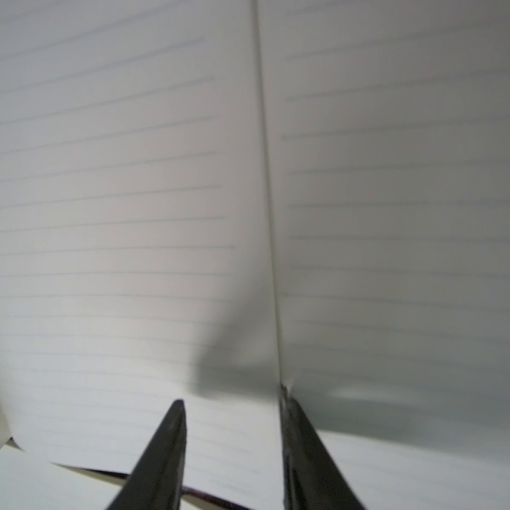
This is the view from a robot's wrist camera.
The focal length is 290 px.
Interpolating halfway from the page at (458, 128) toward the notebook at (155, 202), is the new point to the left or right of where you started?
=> left
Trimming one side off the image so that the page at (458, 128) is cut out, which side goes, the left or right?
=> right
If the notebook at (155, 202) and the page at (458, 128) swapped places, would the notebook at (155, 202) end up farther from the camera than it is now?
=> no
